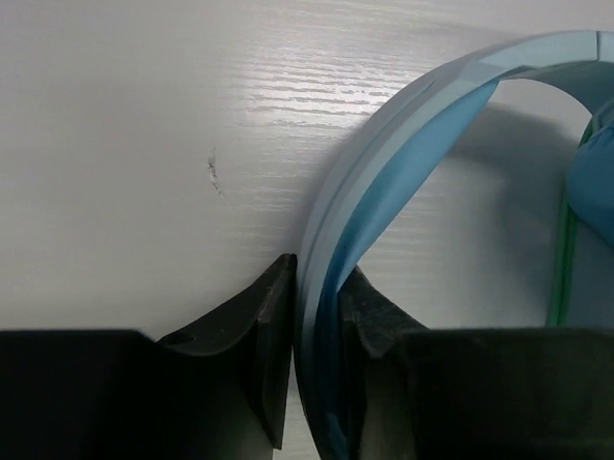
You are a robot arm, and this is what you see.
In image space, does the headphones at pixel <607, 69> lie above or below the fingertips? above
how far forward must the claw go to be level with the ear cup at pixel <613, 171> 1.5 cm
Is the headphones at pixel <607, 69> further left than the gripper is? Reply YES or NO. NO
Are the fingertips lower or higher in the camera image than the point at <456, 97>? lower
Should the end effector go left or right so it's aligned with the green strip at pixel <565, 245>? right
